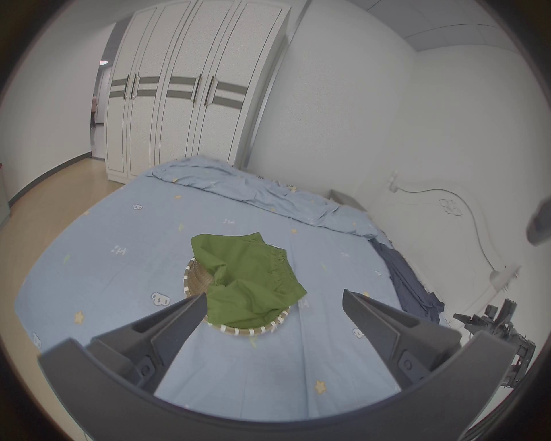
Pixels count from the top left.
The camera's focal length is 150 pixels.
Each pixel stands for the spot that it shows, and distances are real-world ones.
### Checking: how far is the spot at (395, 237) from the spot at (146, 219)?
That's roughly 175.2 cm.

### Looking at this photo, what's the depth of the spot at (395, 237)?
Roughly 113.4 cm from the viewpoint.

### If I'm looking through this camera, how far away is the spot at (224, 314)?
Close to 24.9 cm.

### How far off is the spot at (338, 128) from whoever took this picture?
The depth is 149.1 cm.

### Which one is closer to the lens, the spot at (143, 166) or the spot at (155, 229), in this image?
The spot at (155, 229), it seems.

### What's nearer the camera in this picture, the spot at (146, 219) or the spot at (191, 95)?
the spot at (146, 219)

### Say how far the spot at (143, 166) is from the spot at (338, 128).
Around 218.0 cm.

